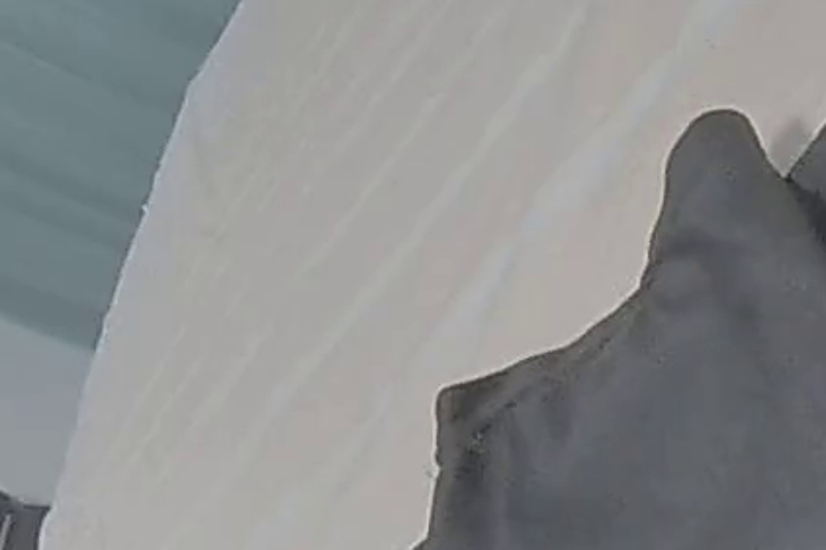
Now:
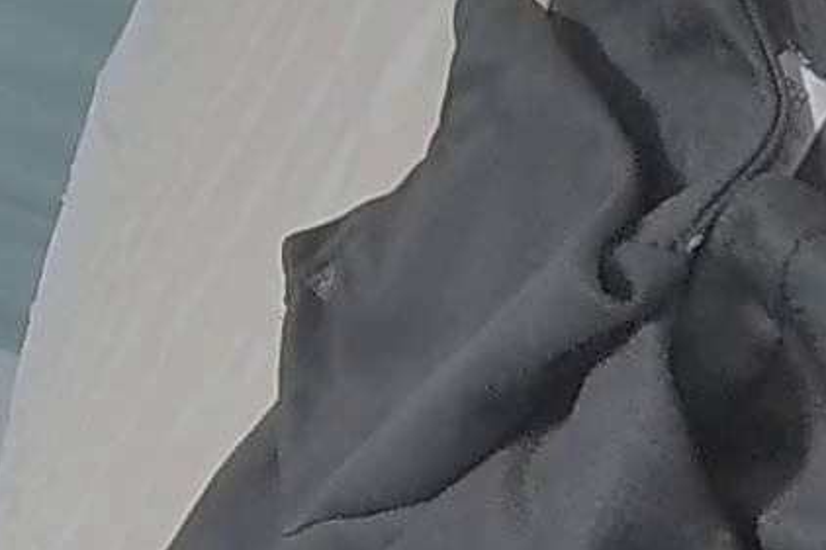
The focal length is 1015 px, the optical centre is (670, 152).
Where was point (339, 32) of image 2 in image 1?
[483, 122]
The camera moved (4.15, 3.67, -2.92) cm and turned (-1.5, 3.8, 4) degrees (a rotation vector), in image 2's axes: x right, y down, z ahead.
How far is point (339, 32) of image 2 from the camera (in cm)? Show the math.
In image 1: (483, 122)
Lens distortion: too large to triangulate
Estimated depth ≈ 43.4 cm
